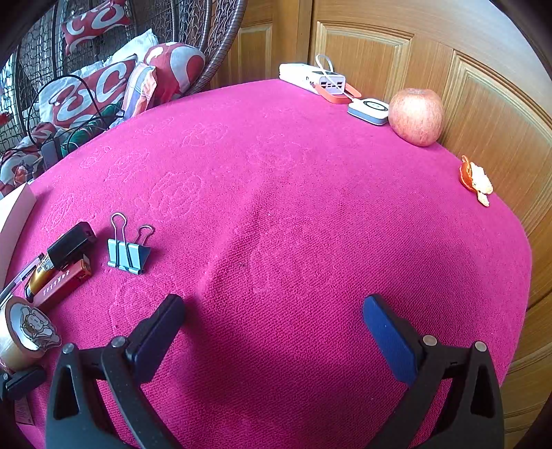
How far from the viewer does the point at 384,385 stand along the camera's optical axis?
8.1 cm

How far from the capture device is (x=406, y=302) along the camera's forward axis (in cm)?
11.0

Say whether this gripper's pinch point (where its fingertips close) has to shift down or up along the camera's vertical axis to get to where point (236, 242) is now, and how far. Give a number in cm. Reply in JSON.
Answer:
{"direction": "up", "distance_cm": 3.1}

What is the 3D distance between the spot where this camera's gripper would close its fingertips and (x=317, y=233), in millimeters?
47

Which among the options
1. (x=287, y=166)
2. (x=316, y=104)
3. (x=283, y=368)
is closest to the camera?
(x=283, y=368)

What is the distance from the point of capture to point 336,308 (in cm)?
11.1

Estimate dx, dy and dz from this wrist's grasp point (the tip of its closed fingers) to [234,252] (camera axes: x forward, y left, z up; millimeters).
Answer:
(3, 26, 25)

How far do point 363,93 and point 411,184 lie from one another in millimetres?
271

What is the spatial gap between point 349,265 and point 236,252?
72 mm

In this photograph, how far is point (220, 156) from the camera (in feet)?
0.646

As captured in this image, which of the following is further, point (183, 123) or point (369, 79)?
point (369, 79)

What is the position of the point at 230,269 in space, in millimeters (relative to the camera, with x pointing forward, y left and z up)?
(125, 26, -22)

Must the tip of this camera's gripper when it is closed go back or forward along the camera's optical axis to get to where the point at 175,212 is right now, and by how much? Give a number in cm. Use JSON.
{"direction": "forward", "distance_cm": 2.4}

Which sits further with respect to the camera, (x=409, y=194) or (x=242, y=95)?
(x=242, y=95)

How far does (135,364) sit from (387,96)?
1.496ft

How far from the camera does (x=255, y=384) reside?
86 millimetres

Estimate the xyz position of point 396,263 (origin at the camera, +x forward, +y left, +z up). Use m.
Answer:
(0.126, -0.084, -0.020)

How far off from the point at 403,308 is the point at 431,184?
147 mm

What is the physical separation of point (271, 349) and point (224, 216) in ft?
0.313

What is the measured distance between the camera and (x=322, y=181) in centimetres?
17.3

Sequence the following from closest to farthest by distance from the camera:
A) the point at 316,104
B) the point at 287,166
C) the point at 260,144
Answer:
the point at 287,166 < the point at 260,144 < the point at 316,104

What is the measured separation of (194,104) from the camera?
11.79 inches

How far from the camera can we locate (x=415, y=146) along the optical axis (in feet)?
0.725

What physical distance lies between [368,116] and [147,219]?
11.69 inches

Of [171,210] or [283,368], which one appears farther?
[171,210]

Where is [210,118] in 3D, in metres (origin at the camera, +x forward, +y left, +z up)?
(0.255, 0.087, 0.158)

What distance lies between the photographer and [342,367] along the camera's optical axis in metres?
0.091
